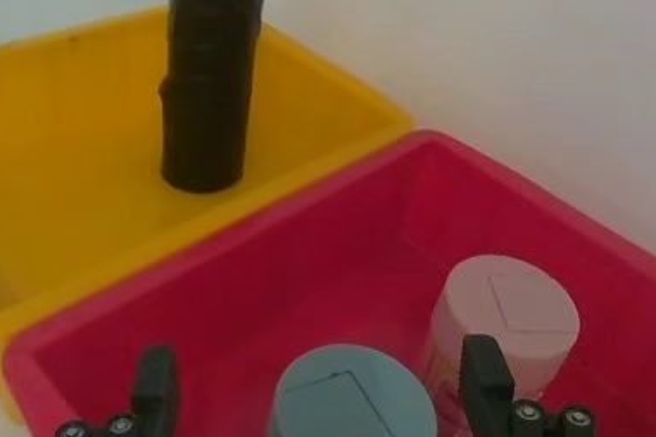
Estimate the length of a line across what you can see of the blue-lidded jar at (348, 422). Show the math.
Physical span ≈ 4.4 cm
Opposite edges: (270, 422), (437, 422)
Apparent span = 437 - 270 = 167 px
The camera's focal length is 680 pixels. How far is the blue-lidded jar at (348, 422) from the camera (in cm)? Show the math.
Distance = focal length × physical span / apparent span = 680 × 4.4 / 167 = 17.9 cm
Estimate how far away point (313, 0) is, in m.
0.44
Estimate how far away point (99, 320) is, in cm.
22.3
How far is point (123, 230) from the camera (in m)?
0.34
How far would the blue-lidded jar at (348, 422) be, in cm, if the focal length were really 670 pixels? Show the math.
Distance = focal length × physical span / apparent span = 670 × 4.4 / 167 = 17.7 cm
